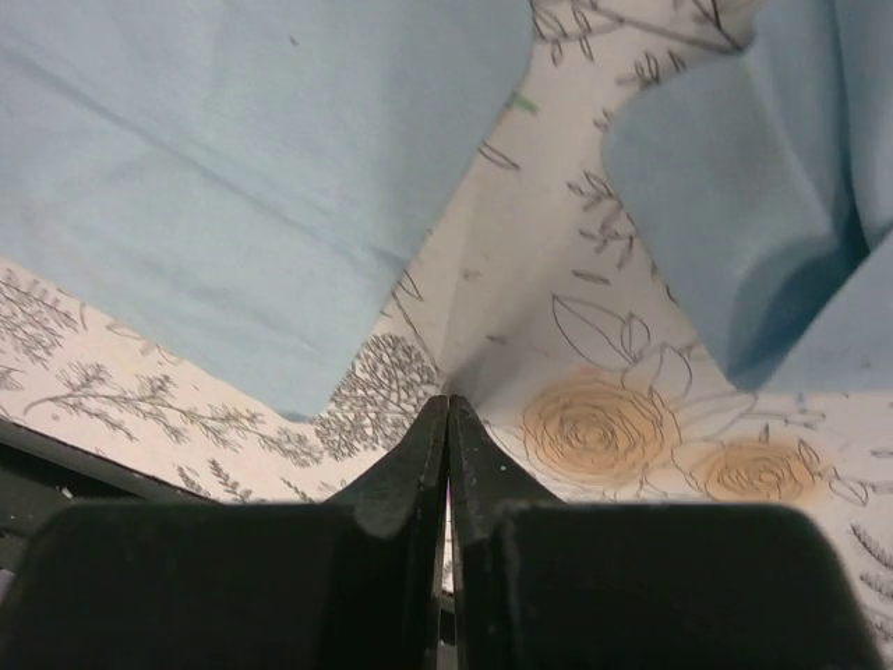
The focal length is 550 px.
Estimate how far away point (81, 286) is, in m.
0.162
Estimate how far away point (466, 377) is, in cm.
14.5
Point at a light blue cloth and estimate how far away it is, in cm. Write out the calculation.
Pixel: (748, 166)
Opposite edges: (748, 50), (748, 388)
Apparent span = 388 − 50 = 338 px
Real span ≈ 6.1 cm
Depth = focal length × real span ÷ apparent span = 550 × 6.1 ÷ 338 = 9.9 cm
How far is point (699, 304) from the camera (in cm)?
11.5
